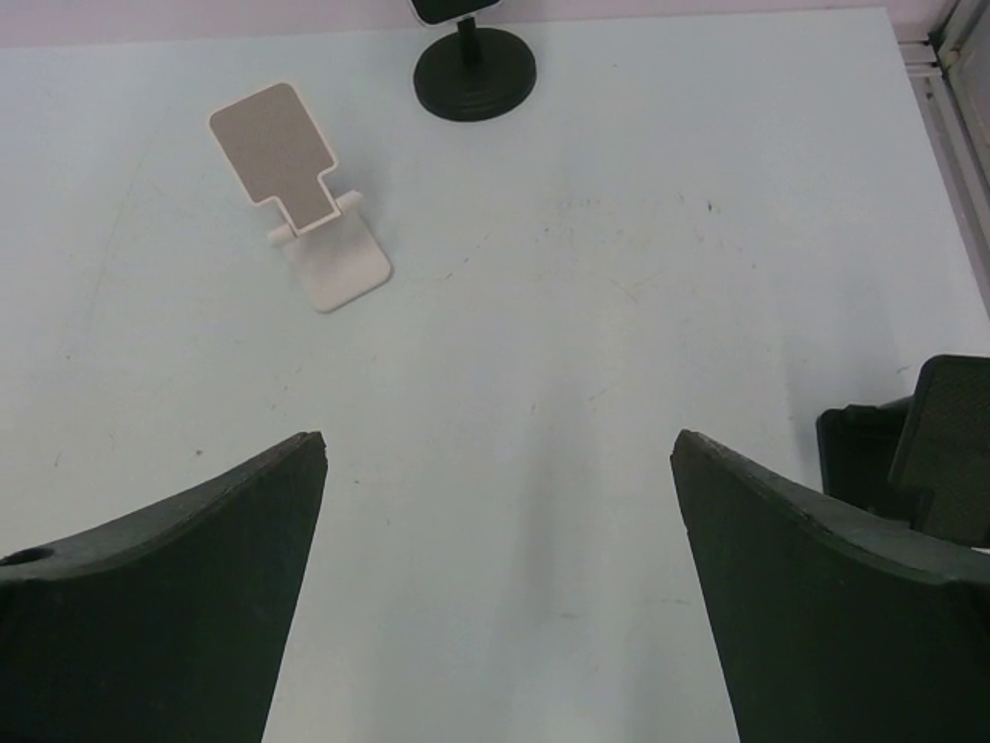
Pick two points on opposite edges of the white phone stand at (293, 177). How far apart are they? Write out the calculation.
Physical span ≈ 14.8 cm
Endpoints: (251, 97), (356, 297)
Span in pixels = sqrt((356 - 251)^2 + (297 - 97)^2) = 226 px
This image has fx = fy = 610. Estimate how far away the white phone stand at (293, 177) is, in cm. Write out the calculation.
Distance = focal length * physical span / span in pixels = 610 * 14.8 / 226 = 39.9 cm
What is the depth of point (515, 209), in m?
0.47
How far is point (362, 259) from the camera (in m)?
0.47
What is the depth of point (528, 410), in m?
0.40
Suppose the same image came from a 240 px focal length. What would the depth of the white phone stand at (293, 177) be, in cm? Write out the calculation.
Distance = focal length * physical span / span in pixels = 240 * 14.8 / 226 = 15.7 cm
